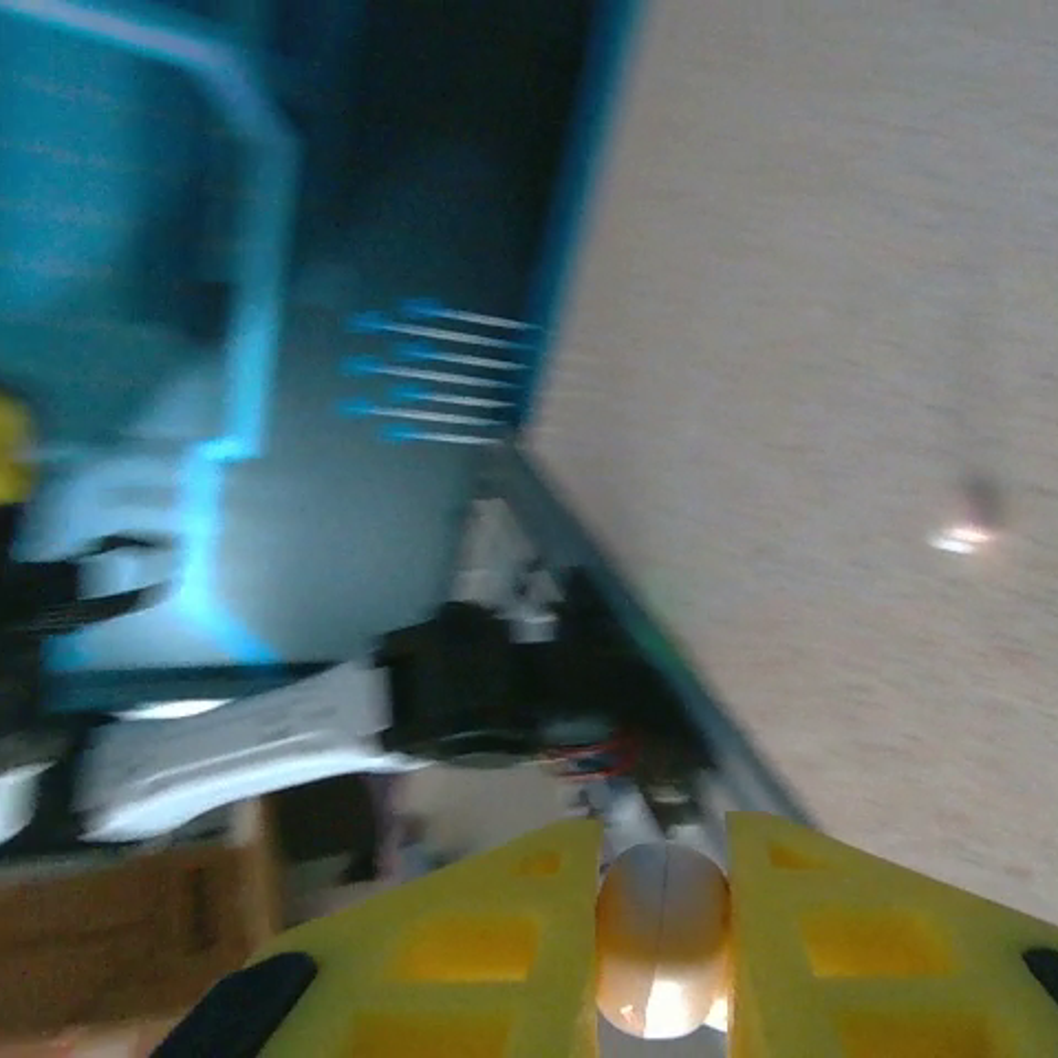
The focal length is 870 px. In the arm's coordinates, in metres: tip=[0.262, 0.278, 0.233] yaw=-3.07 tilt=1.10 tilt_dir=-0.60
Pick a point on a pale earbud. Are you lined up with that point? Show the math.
Pale earbud: at (662, 966)
Spot straight below the gripper: (664, 858)
Gap right in the picture ≈ 0.006 m
Gap up in the picture ≈ -0.008 m
Picture right, in the arm's axes = (cos(yaw), sin(yaw)) = (cos(-3.07), sin(-3.07)) = (-0.997, -0.072)
Picture up, in the arm's axes = (-sin(yaw), cos(yaw)) = (0.072, -0.997)
Move = gap right × picture right + gap up × picture up = 0.006 × (-0.997, -0.072) + (-0.008) × (0.072, -0.997) = (-0.007, 0.008) m
Target = tip + move = (0.262, 0.278) + (-0.007, 0.008) = (0.255, 0.286) m
Distance to move = √((-0.007)² + 0.008²) = 0.011 m
Lined up (within 0.02 m)? 0.011 < 0.02, so yes
